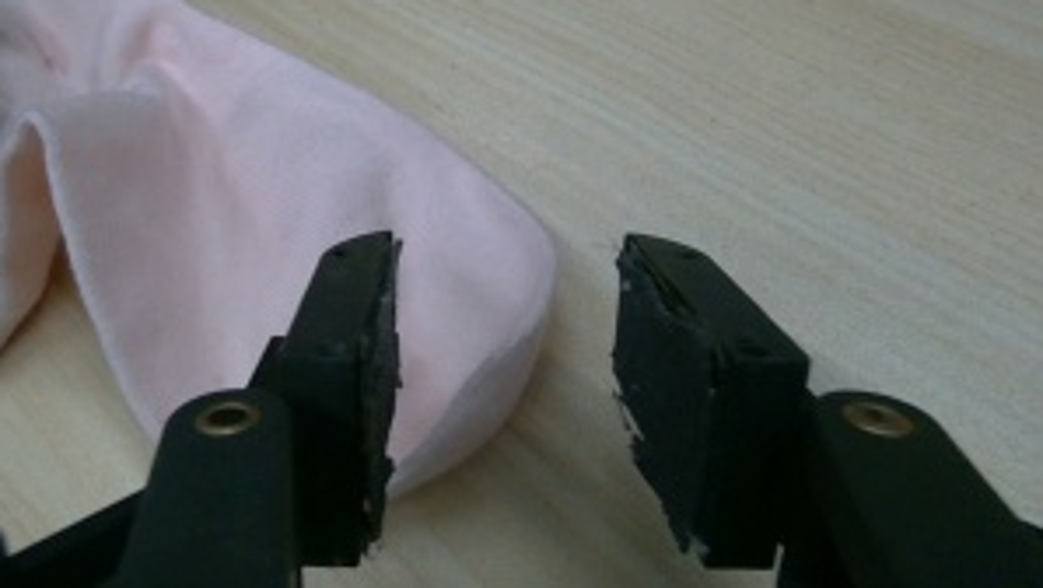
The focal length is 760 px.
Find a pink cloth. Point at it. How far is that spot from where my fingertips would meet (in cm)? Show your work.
Where the fingertips would meet: pixel (503, 292), depth ≈ 11.2 cm
Pink cloth: pixel (148, 141), depth ≈ 15.5 cm
Forward = object depth − fingertip depth = 15.5 − 11.2 = 4.3 cm
Right of the fingertips ≈ -6.9 cm
Down from the fingertips ≈ -2.8 cm
Distance = √(forward² + right² + down²) = √(4.3² + (-6.9)² + (-2.8)²) = 8.6 cm
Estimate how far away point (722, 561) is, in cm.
7.4
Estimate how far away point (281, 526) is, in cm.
5.5
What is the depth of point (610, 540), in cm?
11.5
